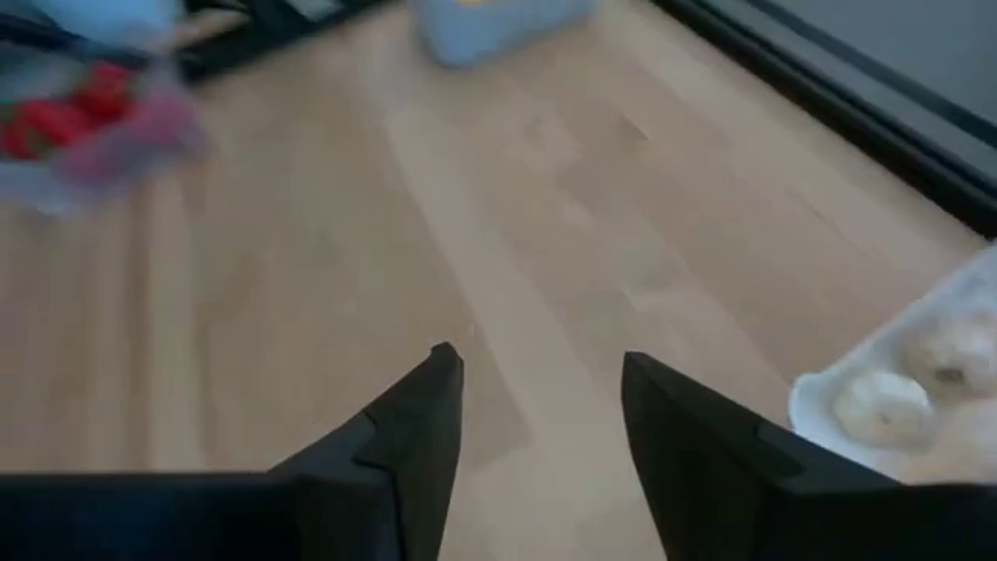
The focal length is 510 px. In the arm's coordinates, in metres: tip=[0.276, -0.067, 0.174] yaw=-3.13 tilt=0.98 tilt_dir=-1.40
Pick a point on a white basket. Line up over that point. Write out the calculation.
White basket: at (919, 388)
Spot straight below the gripper: (605, 522)
Offset right in the image: about 0.152 m
Offset up in the image: about 0.047 m
Image right, in the arm's axes = (cos(yaw), sin(yaw)) = (cos(-3.13), sin(-3.13)) = (-1.000, -0.012)
Image up, in the arm's axes = (-sin(yaw), cos(yaw)) = (0.012, -1.000)
Move = offset right * image right + offset up * image up = 0.152 * (-1.000, -0.012) + 0.047 * (0.012, -1.000) = (-0.151, -0.049) m
Goal = tip + move = (0.276, -0.067) + (-0.151, -0.049) = (0.125, -0.116) m
Length of the move = sqrt((-0.151)^2 + (-0.049)^2) = 0.159 m
Lined up before moving (within 0.02 m)? 0.159 >= 0.02, so no
